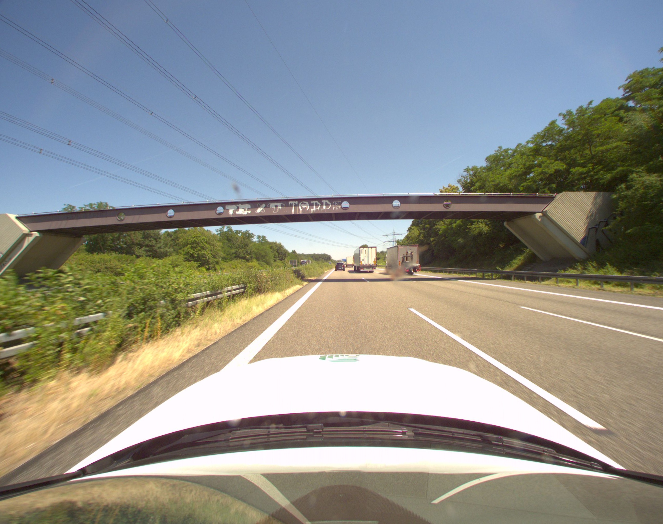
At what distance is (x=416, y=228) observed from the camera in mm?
62118

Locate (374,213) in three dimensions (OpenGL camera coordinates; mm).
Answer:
(3133, 3775, -20219)

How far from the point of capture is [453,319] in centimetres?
650

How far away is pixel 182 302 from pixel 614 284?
2105cm

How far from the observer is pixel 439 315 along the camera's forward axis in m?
7.08

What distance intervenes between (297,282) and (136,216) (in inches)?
549

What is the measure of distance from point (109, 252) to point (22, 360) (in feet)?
195

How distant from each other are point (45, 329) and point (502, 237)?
36.8 m

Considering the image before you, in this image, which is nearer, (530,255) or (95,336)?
(95,336)

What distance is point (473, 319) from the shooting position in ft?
21.4

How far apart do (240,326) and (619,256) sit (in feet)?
73.5

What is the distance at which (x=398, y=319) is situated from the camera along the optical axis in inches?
259

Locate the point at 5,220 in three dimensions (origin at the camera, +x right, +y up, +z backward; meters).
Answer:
(-26.03, 3.12, -19.55)

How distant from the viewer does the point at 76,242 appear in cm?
2311

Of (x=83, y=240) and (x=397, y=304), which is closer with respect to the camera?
(x=397, y=304)

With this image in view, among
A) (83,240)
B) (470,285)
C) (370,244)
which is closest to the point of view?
(470,285)

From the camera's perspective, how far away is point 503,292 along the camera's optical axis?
12175 millimetres

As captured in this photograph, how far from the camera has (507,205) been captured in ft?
63.1

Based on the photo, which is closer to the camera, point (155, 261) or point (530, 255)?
point (155, 261)

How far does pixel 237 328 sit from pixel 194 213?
17.1 meters

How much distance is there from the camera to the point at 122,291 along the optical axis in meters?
4.81

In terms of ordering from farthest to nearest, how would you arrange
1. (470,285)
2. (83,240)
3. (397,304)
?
(83,240) → (470,285) → (397,304)

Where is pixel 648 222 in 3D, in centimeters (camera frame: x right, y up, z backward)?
(1904, 228, -1515)
